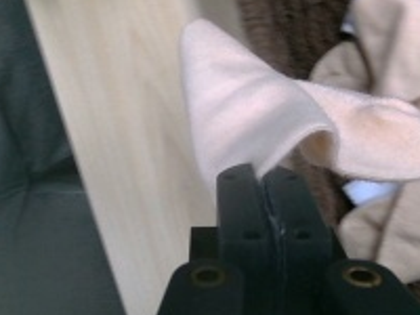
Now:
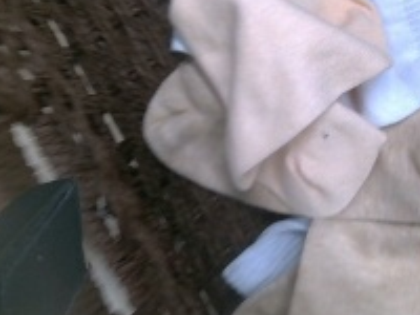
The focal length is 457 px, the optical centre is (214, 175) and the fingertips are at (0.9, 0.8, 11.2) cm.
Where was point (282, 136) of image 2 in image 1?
[417, 92]
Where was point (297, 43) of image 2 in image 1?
out of view
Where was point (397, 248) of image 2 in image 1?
out of view
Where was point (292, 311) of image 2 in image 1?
[393, 217]
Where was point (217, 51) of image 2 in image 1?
[378, 35]
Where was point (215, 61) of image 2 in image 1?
[374, 41]
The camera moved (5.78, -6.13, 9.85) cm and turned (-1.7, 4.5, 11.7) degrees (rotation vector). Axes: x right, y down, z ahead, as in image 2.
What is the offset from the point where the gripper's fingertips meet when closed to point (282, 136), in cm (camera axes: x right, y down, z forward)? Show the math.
In image 1: (417, 92)
Lens distortion: small
With the camera's turn undone = (417, 92) rotated by (1.7, -4.5, -11.7) degrees = (355, 46)
Disparity in y = 46 − 136 = -90 px
Pixels from centre = 46 − 175 = -129 px
Depth = (focal length × move down − pixels from centre × move ahead) ÷ disparity = (457 × (-6.13) − (-129) × 9.85) ÷ (-90) = (-2801.41 − (-1270.65)) ÷ (-90) = -1530.76 ÷ (-90) = 17.0 cm
Right of the camera = (x − centre x) × depth ÷ focal length = (282 − 214) × 17.0 ÷ 457 = 2.5 cm
Down from the camera = (y − centre y) × depth ÷ focal length = (136 − 175) × 17.0 ÷ 457 = -1.5 cm
Offset = (right, down, depth) − fingertips = (2.5, -1.5, 17.0) − (0.9, 0.8, 11.2) = (1.6, -2.3, 5.8) cm
Is that point where the fingertips would close? no
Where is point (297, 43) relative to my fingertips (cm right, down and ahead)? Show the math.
In image 1: out of view, so can't triangulate
Estimated depth ≈ 16.8 cm
Right of the camera = (x − centre x) × depth ÷ focal length = (297 − 214) × 16.8 ÷ 457 = 3.1 cm
Down from the camera = (y − centre y) × depth ÷ focal length = (43 − 175) × 16.8 ÷ 457 = -4.9 cm
Offset = (right, down, depth) − fingertips = (3.1, -4.9, 16.8) − (0.9, 0.8, 11.2) = (2.2, -5.7, 5.6) cm
Is that point where the fingertips would close? no
